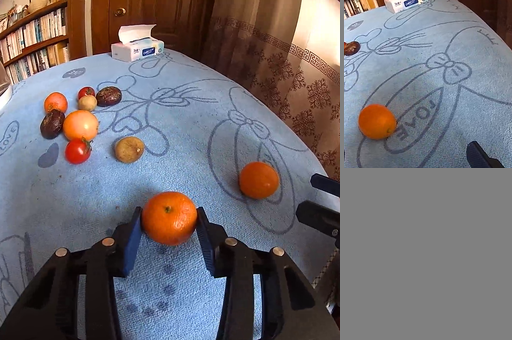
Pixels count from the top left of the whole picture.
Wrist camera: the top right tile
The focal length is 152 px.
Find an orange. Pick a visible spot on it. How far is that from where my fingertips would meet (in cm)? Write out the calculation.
Where the fingertips would meet: pixel (406, 141), depth ≈ 12.9 cm
Orange: pixel (377, 121), depth ≈ 14.3 cm
Ahead = object depth - fingertip depth = 14.3 - 12.9 = 1.4 cm
Right of the fingertips ≈ -2.8 cm
Down from the fingertips ≈ -1.5 cm
Straight-line distance = sqrt(ahead^2 + right^2 + down^2) = sqrt(1.4^2 + (-2.8)^2 + (-1.5)^2) = 3.5 cm
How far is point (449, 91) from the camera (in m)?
0.178
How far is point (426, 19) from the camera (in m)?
0.336
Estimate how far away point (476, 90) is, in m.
0.167
